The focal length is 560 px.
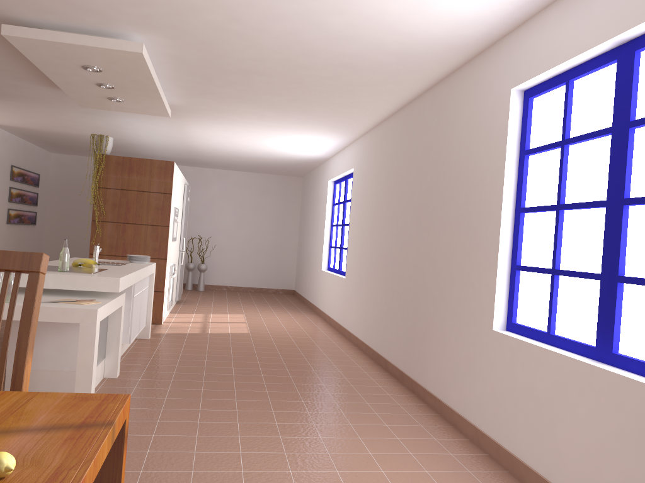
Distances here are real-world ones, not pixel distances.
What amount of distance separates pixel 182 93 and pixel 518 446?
14.1ft

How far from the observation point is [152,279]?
5.85m

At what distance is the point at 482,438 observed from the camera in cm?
331

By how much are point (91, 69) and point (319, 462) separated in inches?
133

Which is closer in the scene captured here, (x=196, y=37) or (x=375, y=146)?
(x=196, y=37)

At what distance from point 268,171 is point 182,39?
24.1ft

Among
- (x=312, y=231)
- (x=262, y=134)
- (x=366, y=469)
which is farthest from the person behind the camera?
(x=312, y=231)

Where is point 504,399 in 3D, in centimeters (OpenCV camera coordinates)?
(102, 88, 311)

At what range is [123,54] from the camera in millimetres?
3910

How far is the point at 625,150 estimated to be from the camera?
244 cm

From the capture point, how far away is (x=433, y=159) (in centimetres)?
446

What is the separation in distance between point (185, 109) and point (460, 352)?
4093 mm

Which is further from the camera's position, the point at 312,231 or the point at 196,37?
the point at 312,231

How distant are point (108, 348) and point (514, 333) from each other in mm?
2925

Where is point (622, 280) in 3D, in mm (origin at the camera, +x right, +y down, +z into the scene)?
(1289, 169, 2399)

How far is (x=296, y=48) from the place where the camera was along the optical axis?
392 centimetres

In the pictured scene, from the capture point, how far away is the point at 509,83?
10.9ft

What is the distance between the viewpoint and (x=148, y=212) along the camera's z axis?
6.77m

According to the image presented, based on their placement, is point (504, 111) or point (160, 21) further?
point (160, 21)

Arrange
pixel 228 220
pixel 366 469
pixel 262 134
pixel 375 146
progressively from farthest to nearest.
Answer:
pixel 228 220
pixel 262 134
pixel 375 146
pixel 366 469

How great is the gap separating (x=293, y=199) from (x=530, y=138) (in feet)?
28.6

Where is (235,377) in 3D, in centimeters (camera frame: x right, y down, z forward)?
(-70, 111, 453)

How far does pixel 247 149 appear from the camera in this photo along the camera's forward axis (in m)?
8.62
